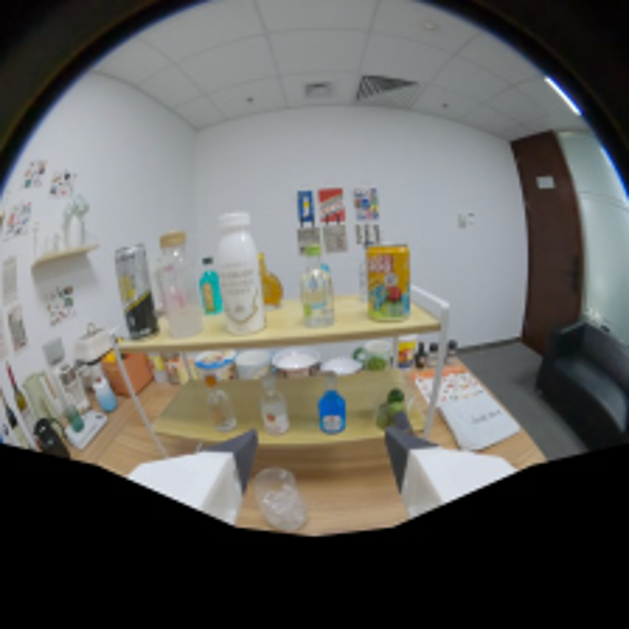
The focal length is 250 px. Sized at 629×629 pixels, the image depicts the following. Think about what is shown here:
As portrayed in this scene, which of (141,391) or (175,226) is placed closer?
(141,391)

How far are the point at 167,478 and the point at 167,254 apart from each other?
294mm

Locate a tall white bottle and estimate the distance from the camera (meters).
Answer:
(240, 273), 0.273 meters

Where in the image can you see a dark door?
(543, 240)

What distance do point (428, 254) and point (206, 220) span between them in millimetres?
2022

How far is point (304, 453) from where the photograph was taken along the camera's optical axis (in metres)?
0.48

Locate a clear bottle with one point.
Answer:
(175, 293)

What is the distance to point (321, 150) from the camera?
176.5cm

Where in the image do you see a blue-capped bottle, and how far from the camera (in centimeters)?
[332, 411], 32.6 centimeters

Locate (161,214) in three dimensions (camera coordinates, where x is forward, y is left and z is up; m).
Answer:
(1.400, 1.102, 0.731)

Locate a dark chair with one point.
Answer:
[588, 380]

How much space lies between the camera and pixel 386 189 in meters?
1.86

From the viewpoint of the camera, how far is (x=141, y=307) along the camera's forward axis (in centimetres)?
29.2

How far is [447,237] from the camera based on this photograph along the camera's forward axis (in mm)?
1951

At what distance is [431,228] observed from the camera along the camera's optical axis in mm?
1938

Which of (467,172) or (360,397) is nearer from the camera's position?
(360,397)

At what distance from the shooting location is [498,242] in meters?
1.93

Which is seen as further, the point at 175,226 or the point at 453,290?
the point at 453,290

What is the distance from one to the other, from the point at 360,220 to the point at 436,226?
718mm

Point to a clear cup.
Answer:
(279,498)

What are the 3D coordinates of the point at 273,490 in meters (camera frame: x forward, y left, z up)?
(0.318, 0.066, -0.280)

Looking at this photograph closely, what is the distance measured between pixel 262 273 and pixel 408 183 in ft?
6.67

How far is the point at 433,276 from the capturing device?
2060 mm
